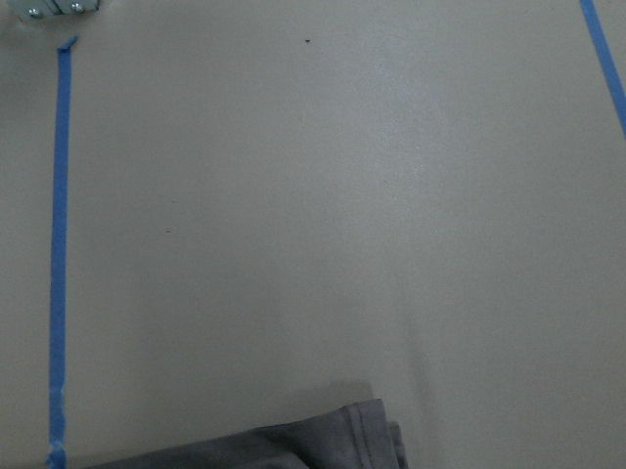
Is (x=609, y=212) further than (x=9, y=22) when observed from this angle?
No

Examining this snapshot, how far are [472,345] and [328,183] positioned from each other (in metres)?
0.141

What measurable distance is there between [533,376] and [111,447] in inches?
10.12

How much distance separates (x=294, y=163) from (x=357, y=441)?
0.600ft

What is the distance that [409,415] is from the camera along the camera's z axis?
27.0 cm

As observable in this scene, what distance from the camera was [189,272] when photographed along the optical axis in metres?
0.298

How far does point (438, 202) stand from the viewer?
30.7 centimetres

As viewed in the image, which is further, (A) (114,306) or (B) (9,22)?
(B) (9,22)

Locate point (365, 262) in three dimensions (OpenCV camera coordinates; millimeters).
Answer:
(34, 19, 297)

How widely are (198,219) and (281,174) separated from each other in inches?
2.55

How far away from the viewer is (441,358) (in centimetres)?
27.9

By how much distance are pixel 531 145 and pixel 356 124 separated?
4.85 inches

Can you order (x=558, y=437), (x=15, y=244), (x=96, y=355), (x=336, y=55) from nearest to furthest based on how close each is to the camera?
(x=558, y=437) < (x=96, y=355) < (x=15, y=244) < (x=336, y=55)

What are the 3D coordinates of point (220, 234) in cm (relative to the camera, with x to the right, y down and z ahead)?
(-6.3, 0.1, 30.5)

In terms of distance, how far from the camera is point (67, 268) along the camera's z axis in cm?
30.1

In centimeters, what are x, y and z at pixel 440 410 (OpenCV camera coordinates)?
(7.6, 10.7, 27.1)

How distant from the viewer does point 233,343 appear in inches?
11.21

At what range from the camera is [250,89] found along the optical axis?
1.099 ft

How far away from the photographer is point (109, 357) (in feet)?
0.931

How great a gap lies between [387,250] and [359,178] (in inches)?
2.15

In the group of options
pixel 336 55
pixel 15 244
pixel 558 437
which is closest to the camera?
pixel 558 437

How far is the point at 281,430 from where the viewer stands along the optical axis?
0.268 meters

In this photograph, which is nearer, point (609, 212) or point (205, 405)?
point (205, 405)
